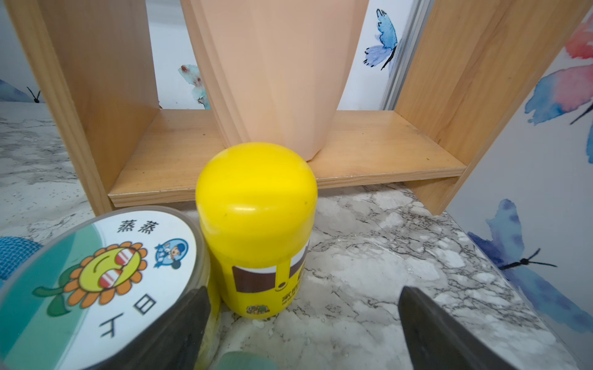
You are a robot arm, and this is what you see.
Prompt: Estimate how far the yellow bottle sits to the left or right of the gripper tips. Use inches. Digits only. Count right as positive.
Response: -0.8

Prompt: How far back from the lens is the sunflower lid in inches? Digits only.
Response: 3.9

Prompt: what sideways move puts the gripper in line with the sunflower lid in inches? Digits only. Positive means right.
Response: -3.9

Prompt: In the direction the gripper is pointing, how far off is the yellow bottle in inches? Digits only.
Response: 0.9

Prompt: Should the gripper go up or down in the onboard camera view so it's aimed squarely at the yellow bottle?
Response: up

